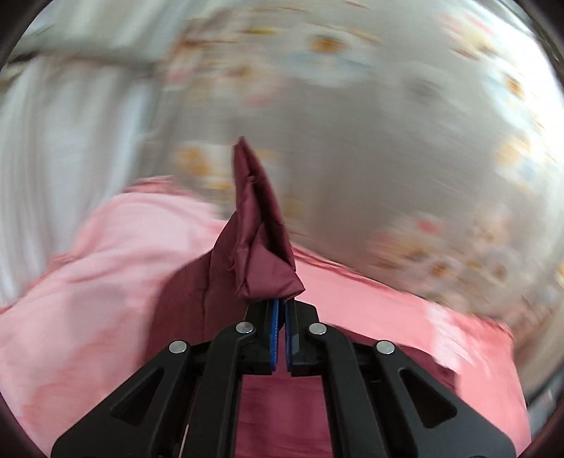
In this image, which is closer: pixel [400, 164] or pixel [453, 264]?
Pixel [400, 164]
What is the depth value of pixel [420, 206] (mm)?
413 mm
Find the depth of pixel [386, 312]. Answer in mm.
489 mm
For this photo, is pixel [165, 251] or pixel [311, 282] closer to the camera?
Pixel [165, 251]
